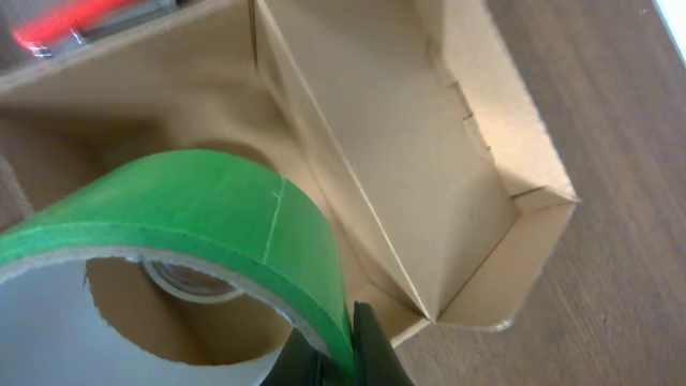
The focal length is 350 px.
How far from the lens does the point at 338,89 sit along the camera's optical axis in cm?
19.1

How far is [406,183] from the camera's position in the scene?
0.196 meters

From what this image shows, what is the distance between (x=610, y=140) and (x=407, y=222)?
0.270m

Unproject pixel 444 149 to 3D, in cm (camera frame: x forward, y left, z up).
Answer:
(22.5, -6.8, 2.7)

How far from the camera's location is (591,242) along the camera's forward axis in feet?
1.034

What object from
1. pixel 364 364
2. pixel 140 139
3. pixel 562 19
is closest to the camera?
pixel 364 364

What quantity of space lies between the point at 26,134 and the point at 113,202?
16.5cm

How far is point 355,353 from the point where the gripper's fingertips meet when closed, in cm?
2.4

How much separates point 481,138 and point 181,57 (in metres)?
0.206

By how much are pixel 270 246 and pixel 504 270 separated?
172 mm

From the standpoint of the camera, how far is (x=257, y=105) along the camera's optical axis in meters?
0.267

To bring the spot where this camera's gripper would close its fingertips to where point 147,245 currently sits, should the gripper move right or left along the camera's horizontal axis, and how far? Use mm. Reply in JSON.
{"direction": "left", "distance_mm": 31}

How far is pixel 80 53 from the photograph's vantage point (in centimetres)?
15.5

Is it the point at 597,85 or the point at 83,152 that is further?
the point at 597,85

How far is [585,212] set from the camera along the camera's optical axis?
1.038 ft

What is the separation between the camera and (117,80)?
7.17 inches

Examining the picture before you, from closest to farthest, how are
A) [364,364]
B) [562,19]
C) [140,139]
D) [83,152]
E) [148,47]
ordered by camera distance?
[364,364], [148,47], [83,152], [140,139], [562,19]

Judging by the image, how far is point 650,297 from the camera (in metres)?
0.323

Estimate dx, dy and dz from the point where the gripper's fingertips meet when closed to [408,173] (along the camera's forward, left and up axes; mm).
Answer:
(105, -40, 45)

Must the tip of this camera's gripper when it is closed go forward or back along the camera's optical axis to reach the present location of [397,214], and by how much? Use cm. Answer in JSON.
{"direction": "forward", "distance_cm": 8.9}

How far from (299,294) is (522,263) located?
17.6cm

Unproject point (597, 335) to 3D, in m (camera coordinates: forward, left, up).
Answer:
(0.310, -0.232, -0.129)

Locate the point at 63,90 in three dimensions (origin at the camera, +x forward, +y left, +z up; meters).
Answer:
(0.167, 0.134, 0.049)

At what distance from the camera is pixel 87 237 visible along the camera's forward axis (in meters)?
0.056

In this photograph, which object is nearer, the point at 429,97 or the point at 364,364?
the point at 364,364

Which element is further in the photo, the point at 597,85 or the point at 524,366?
the point at 597,85

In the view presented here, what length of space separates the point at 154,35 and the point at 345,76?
0.321ft
